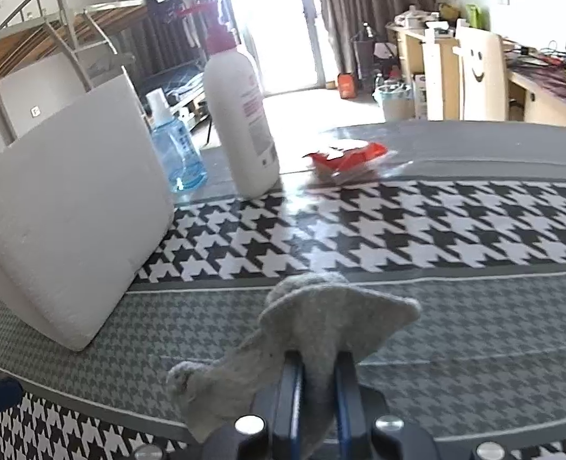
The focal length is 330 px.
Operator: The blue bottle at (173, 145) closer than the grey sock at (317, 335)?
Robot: nope
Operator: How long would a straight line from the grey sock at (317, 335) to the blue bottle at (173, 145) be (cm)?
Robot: approx 31.9cm
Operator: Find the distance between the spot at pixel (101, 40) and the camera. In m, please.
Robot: I'd estimate 1.640m.
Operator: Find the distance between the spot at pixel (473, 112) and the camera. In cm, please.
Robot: Somewhere near 101.6cm.
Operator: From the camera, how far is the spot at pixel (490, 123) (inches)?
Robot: It's roughly 14.9in from the lens.
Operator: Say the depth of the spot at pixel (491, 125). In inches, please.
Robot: The depth is 14.6in.
